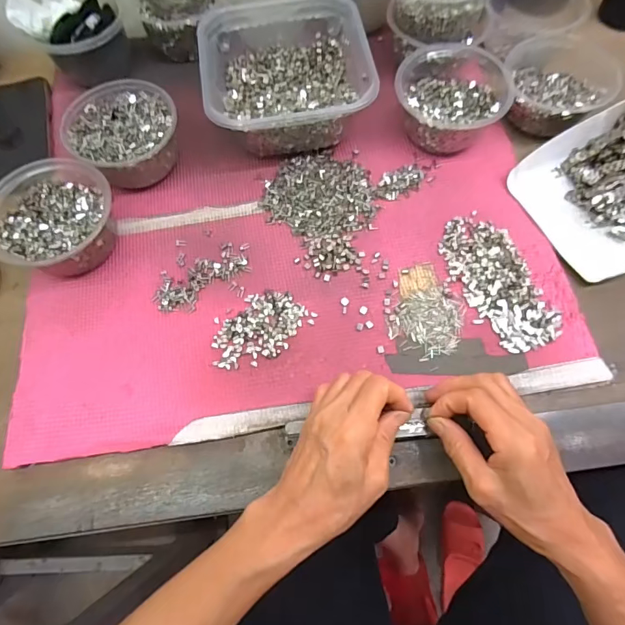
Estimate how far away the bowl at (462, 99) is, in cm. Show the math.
Opposite edges: (395, 93), (515, 93)
Real size ~ 12.9 cm
Size in the image = 515 - 395 = 120 px
Focal length ~ 420 px
Depth = focal length * real size / size in the image = 420 * 12.9 / 120 = 45.1 cm
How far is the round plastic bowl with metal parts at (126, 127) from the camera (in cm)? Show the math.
Opposite edges: (59, 134), (176, 134)
Real size ~ 12.6 cm
Size in the image = 176 - 59 = 117 px
Depth = focal length * real size / size in the image = 420 * 12.6 / 117 = 45.2 cm
